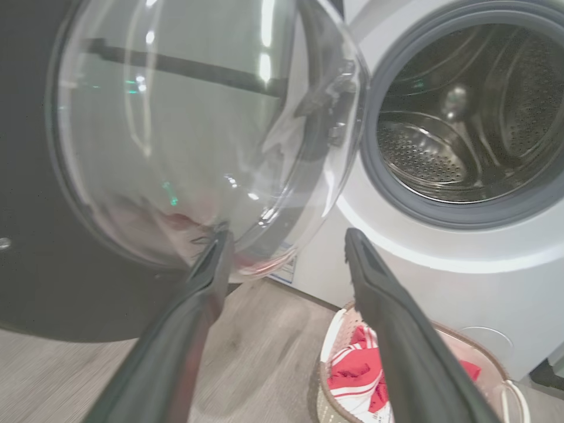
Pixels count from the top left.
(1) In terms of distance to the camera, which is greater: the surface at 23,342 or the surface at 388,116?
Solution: The surface at 388,116
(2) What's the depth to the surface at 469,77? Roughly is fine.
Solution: 67 centimeters
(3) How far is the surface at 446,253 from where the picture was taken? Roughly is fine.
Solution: 53 centimeters
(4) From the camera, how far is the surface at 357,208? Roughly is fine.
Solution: 57 centimeters
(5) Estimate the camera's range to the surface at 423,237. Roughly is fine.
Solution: 54 centimeters
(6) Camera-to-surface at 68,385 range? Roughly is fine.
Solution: 55 centimeters
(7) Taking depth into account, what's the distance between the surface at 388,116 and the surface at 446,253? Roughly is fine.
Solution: 44 centimeters
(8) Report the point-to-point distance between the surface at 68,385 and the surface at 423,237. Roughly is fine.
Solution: 72 centimeters
